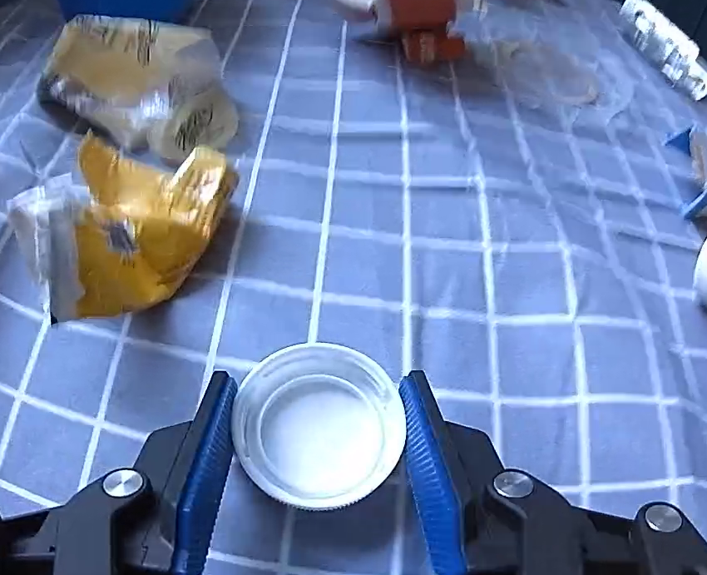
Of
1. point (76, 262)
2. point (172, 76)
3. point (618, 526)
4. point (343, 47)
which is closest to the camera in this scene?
point (618, 526)

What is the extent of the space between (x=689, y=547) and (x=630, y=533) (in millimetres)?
12

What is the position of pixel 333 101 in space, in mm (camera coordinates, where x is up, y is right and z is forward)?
(76, -7, 199)

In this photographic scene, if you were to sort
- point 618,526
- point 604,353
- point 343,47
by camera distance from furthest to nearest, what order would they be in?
1. point 343,47
2. point 604,353
3. point 618,526

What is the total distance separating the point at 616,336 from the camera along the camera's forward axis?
0.485ft

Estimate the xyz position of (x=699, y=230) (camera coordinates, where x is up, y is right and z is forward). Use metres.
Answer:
(0.024, 0.154, 0.189)

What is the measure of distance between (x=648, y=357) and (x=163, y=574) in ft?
0.482

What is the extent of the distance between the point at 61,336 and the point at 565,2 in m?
0.367

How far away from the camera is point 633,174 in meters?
0.202

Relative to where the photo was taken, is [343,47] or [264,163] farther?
[343,47]

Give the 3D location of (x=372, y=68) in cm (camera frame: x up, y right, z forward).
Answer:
(9.8, 0.9, 21.6)

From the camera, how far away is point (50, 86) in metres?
0.165

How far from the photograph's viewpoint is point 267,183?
0.171 meters

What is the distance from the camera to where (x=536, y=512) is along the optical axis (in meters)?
0.071

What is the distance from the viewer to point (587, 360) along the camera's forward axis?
0.144 m

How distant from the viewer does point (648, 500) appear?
12.1cm

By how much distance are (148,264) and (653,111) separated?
0.263 metres

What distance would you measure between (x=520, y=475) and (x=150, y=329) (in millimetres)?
104

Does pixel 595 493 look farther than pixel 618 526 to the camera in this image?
Yes

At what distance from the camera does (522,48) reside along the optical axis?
25.0 cm

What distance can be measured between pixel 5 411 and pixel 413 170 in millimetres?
155

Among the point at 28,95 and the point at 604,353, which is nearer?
the point at 604,353

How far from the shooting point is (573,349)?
146mm
